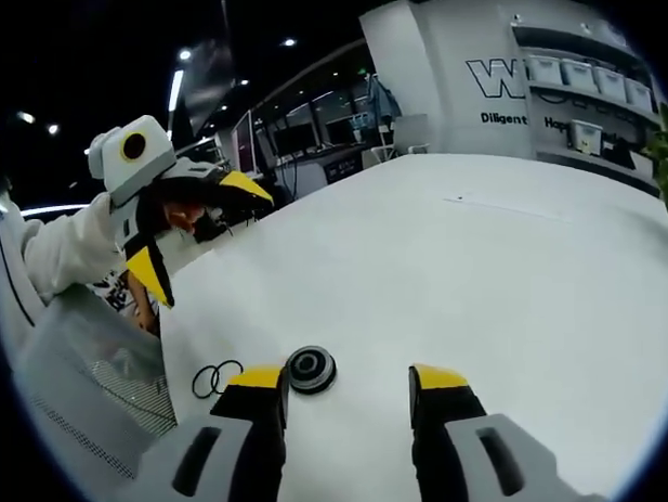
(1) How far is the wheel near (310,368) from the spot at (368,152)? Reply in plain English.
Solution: That's roughly 2.35 metres.
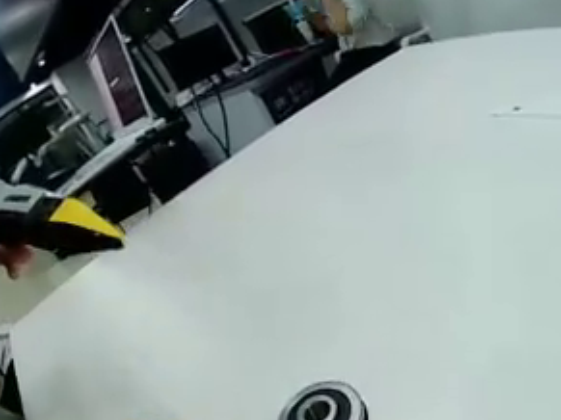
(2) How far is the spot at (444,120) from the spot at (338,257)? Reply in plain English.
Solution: That's roughly 0.28 metres.
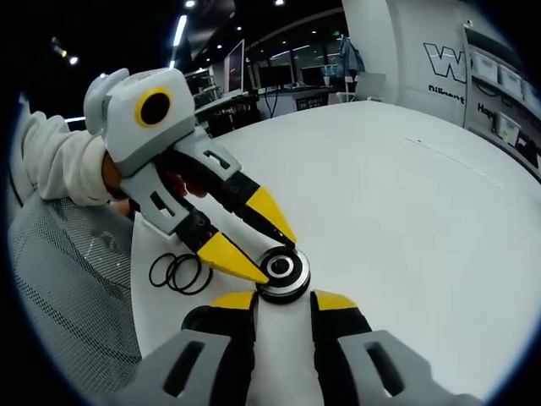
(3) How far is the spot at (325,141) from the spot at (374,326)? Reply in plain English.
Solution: That's roughly 0.34 metres.
